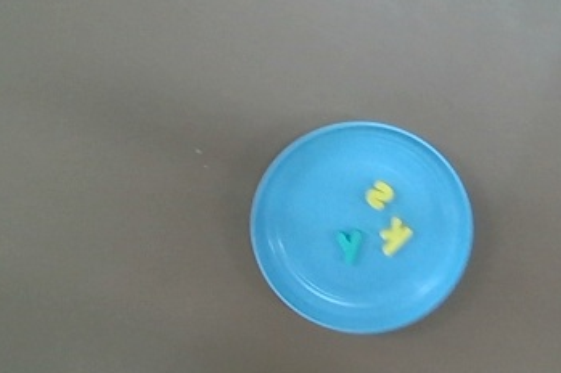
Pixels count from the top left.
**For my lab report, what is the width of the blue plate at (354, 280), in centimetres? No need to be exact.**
Roughly 20 centimetres.

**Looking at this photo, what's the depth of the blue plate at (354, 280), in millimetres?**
It's 588 millimetres away.

